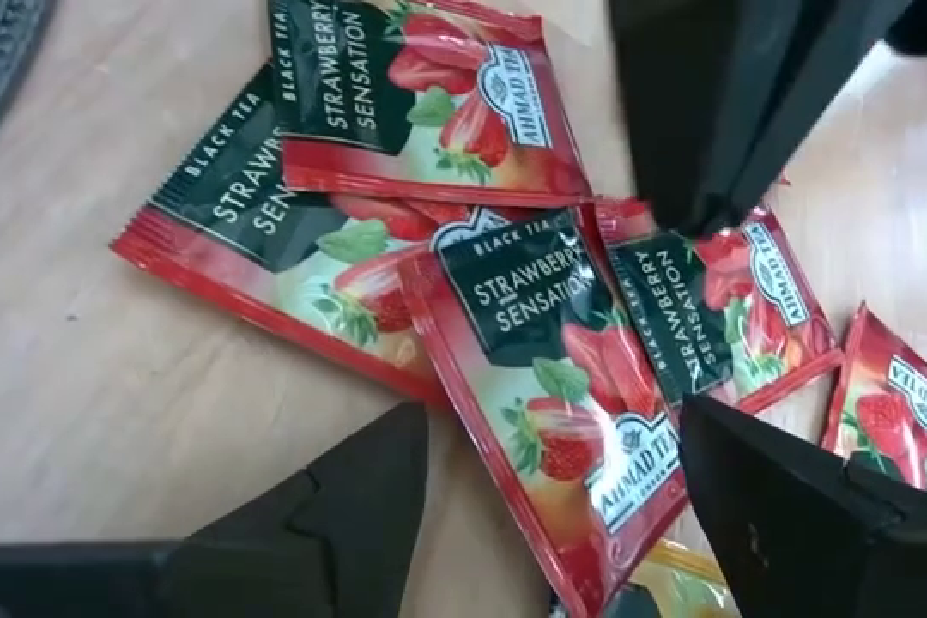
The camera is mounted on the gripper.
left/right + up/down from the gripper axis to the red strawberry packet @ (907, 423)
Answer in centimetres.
Go 11.5 centimetres to the right and 3.3 centimetres down.
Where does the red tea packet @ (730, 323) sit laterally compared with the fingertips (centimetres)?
Looks like 5.2 centimetres to the right.
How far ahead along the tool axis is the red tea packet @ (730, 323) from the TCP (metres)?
0.043 metres forward.
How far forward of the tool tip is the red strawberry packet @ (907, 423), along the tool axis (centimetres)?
Approx. 5.0 centimetres.
